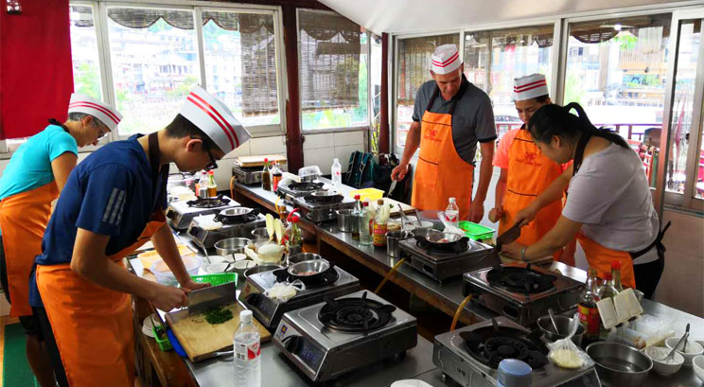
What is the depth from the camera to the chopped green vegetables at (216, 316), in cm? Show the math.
Edges: (204, 319), (231, 311)
Physical size across the line of sight ≈ 10.9 cm
Size in pixels = sqrt((231 - 204)^2 + (319 - 311)^2) = 28 px
Focal length ≈ 490 px
Depth = focal length * physical size / size in pixels = 490 * 10.9 / 28 = 190.8 cm
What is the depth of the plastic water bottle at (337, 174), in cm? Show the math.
Edges: (336, 158), (336, 187)
Physical size across the line of sight ≈ 30.5 cm
Size in pixels = 187 - 158 = 29 px
Depth = focal length * physical size / size in pixels = 490 * 30.5 / 29 = 515.3 cm
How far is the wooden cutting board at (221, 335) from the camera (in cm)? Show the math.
Edges: (165, 314), (270, 337)
Physical size across the line of sight ≈ 39.1 cm
Size in pixels = sqrt((270 - 165)^2 + (337 - 314)^2) = 107 px
Depth = focal length * physical size / size in pixels = 490 * 39.1 / 107 = 179.1 cm
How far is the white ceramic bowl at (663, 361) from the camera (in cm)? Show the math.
Edges: (648, 357), (683, 357)
Physical size across the line of sight ≈ 10.7 cm
Size in pixels = 683 - 648 = 35 px
Depth = focal length * physical size / size in pixels = 490 * 10.7 / 35 = 149.8 cm
